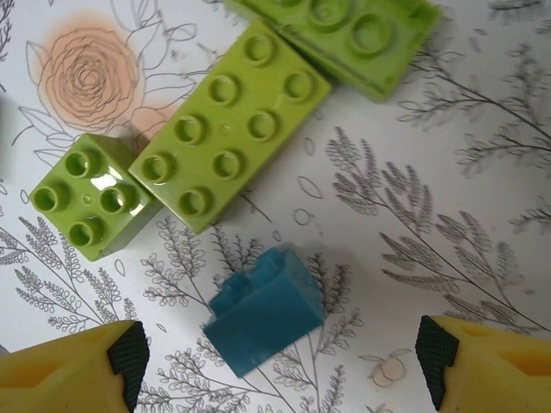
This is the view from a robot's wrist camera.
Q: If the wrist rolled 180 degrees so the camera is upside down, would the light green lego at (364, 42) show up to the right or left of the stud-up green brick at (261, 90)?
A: left
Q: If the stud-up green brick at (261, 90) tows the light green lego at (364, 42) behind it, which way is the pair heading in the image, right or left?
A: left
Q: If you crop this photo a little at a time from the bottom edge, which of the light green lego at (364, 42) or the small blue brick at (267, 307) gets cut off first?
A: the small blue brick
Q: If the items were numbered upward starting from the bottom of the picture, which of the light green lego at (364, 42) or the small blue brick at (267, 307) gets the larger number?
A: the light green lego
